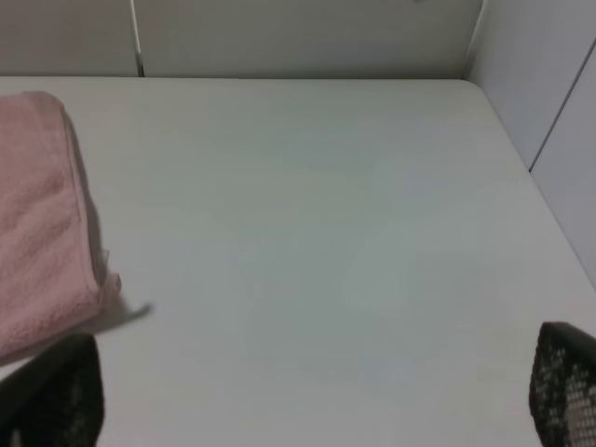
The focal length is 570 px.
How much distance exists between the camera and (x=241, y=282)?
46.8 centimetres

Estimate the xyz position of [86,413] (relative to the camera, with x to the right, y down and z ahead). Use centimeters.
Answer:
(-3.7, 3.3, 10.0)

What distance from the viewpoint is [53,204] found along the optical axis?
493 millimetres

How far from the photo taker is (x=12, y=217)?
483 millimetres

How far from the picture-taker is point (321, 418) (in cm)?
39.5

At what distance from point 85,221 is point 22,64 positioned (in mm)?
257

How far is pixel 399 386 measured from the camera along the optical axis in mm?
416

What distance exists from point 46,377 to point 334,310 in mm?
375

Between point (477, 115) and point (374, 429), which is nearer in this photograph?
point (374, 429)

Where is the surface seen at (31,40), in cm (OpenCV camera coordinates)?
(-28.5, -19.7, 60.8)

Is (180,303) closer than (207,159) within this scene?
Yes

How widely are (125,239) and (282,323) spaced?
15.8 cm

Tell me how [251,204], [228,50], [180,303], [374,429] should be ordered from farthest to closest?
[228,50]
[251,204]
[180,303]
[374,429]

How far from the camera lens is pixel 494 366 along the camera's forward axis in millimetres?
433

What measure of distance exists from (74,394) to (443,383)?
0.365 meters

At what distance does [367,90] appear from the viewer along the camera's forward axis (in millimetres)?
668

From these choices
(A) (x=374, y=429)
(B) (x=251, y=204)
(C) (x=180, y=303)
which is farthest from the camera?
(B) (x=251, y=204)

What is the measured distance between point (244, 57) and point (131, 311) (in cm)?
34.0

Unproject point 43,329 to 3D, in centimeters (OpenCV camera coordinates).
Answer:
(-18.2, 7.4, 40.7)

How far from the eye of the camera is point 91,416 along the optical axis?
10.2 cm

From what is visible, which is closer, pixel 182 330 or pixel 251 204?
pixel 182 330

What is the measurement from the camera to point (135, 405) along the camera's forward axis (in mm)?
393

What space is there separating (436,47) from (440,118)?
0.314 feet
